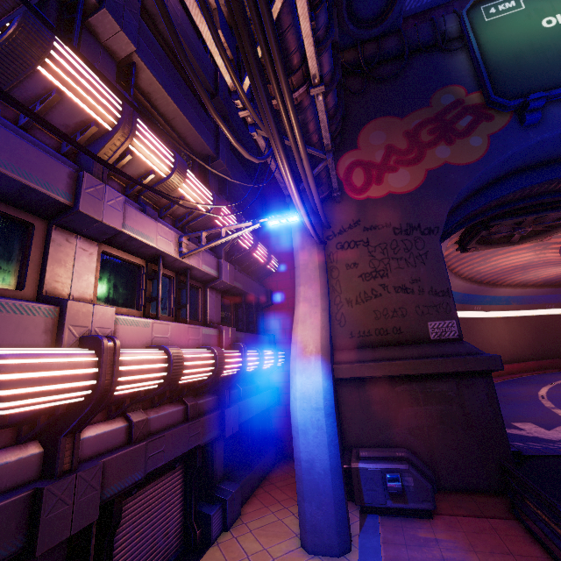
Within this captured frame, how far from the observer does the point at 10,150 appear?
3889mm

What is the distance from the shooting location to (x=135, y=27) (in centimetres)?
673

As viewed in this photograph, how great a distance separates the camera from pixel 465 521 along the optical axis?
281 inches

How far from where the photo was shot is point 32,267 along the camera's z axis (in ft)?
14.6

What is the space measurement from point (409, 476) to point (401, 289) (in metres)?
6.04

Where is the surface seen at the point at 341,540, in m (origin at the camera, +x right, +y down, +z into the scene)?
(1.38, 5.87, 6.34)

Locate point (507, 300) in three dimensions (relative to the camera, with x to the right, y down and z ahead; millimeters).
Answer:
(32361, 2806, 39906)

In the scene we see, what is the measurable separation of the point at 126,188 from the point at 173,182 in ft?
3.45

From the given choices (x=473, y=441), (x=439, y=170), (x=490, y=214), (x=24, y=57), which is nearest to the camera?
(x=24, y=57)

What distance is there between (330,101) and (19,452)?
12.6 m

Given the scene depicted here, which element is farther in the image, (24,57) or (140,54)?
(140,54)

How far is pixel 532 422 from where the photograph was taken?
1567 centimetres

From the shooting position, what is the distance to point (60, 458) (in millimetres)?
3959

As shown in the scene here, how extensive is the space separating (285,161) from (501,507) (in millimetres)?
10633

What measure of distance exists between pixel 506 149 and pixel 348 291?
325 inches

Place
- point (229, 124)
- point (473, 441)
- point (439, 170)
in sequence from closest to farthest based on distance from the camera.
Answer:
1. point (473, 441)
2. point (439, 170)
3. point (229, 124)

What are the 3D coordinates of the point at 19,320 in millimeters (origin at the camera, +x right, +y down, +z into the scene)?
(-3450, 528, 3711)

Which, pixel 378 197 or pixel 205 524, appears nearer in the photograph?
pixel 205 524

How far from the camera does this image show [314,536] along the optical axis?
6.44 meters

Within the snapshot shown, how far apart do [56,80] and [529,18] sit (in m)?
16.8

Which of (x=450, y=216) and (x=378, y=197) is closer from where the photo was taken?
(x=378, y=197)

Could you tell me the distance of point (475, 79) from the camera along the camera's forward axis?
39.3 feet

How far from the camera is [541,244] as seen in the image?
911 inches
